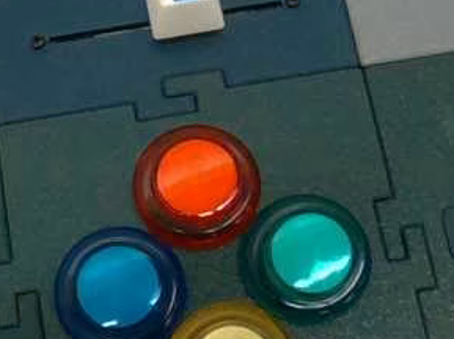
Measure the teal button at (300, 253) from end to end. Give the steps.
Actual size ≈ 2.0 cm
Edge pixels: (269, 253), (352, 253)
Apparent size = 352 − 269 = 83 px
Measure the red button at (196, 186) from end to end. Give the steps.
Actual size ≈ 3.1 cm
Edge pixels: (134, 186), (258, 186)
Apparent size = 258 − 134 = 124 px
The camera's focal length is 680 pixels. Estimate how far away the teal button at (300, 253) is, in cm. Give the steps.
Depth = focal length × actual size / apparent size = 680 × 2.0 / 83 = 16.4 cm
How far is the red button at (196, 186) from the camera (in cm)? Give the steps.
Depth = focal length × actual size / apparent size = 680 × 3.1 / 124 = 17.0 cm
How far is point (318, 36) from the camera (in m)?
0.184
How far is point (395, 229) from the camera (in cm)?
17.5
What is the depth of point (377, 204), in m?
0.176
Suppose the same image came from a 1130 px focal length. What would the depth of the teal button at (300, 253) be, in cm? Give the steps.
Depth = focal length × actual size / apparent size = 1130 × 2.0 / 83 = 27.2 cm
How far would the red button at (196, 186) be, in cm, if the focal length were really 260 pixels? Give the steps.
Depth = focal length × actual size / apparent size = 260 × 3.1 / 124 = 6.5 cm
